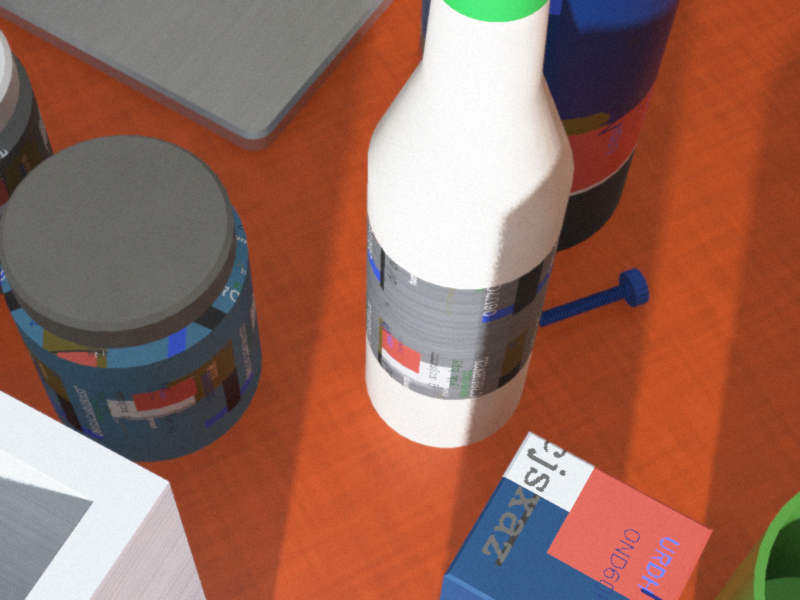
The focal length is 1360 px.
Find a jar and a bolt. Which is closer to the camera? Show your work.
Jar: at (133, 295), depth ≈ 41.3 cm
Bolt: at (625, 290), depth ≈ 52.4 cm
Compare the depths: 41.3 < 52.4
Closer to the camera: jar
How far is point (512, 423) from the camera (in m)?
0.51
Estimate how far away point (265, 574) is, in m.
0.47
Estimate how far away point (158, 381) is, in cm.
43.5
